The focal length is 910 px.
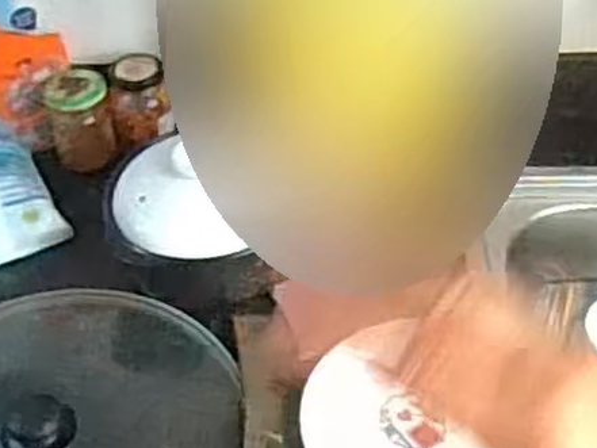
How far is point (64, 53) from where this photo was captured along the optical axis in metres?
0.958

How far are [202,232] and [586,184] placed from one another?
1.346 ft

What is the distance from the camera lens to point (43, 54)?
94.6 centimetres

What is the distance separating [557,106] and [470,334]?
2.600ft

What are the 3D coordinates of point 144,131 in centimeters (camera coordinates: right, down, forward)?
(-16.7, -10.0, 98.3)

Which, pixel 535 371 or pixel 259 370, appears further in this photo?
pixel 259 370

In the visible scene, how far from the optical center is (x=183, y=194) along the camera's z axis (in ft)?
2.691

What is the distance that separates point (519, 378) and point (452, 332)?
2.4cm

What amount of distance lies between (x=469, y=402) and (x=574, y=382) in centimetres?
3.2

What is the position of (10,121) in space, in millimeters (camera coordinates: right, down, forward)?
(-312, -111, 975)

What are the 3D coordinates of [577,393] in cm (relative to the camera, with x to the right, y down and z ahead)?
(8.2, 5.0, 27.3)

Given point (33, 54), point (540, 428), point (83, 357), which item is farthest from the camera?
point (33, 54)

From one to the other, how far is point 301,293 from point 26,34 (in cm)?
40.6

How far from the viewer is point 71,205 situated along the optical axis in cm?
93.9

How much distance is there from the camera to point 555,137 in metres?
1.031

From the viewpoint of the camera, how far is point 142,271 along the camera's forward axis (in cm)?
83.9

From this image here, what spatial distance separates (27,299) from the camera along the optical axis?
835mm

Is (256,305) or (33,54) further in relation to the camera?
(33,54)

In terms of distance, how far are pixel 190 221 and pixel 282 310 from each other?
0.121m

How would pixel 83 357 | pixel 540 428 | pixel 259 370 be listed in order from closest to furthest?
pixel 540 428 → pixel 259 370 → pixel 83 357

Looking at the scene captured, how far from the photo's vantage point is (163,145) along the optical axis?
0.836 metres

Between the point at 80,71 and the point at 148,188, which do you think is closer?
the point at 148,188

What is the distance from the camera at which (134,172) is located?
2.743 ft
